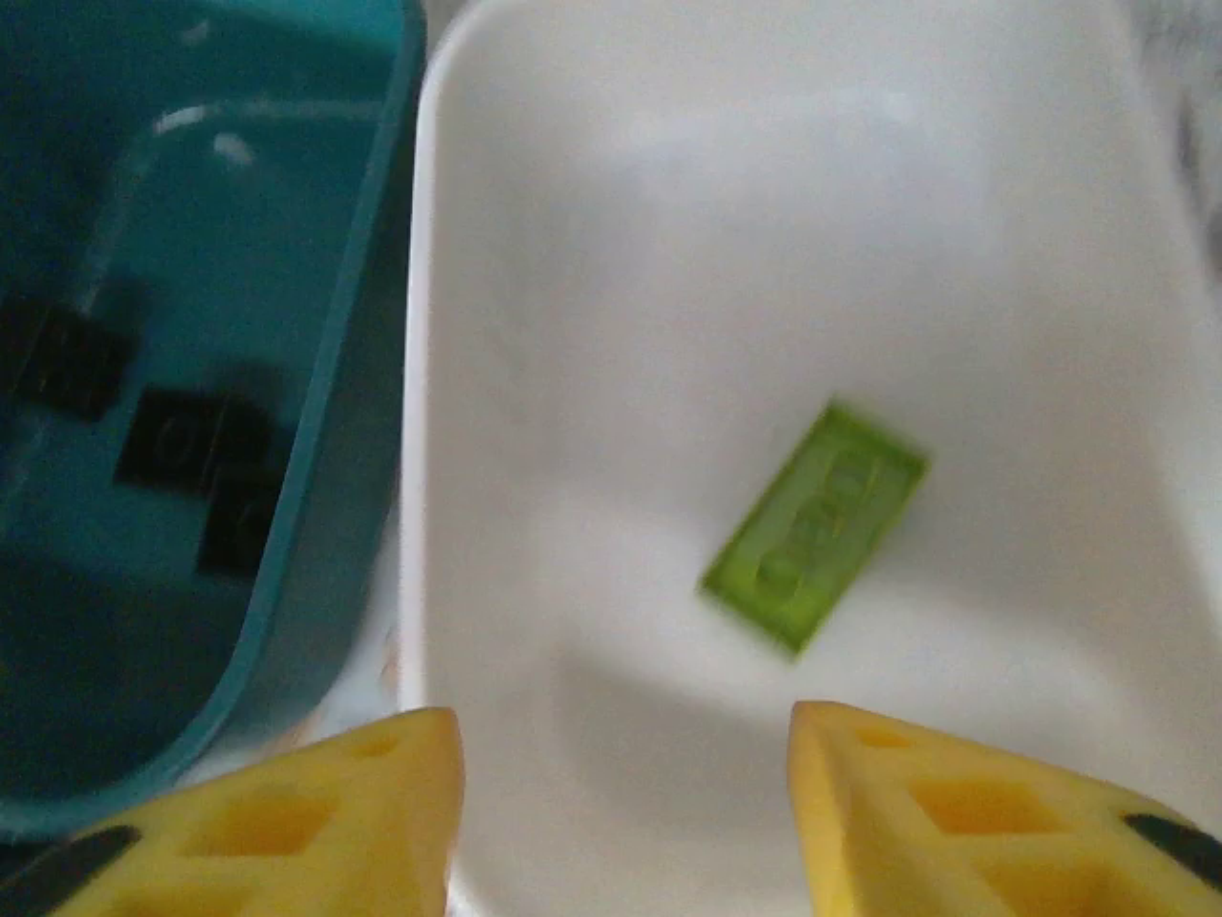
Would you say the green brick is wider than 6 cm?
no
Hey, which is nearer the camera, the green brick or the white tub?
Checking the green brick against the white tub, the one with less depth is the green brick.
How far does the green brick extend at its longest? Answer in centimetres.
The true length of the green brick, not its pixel size, is 6.0 cm.
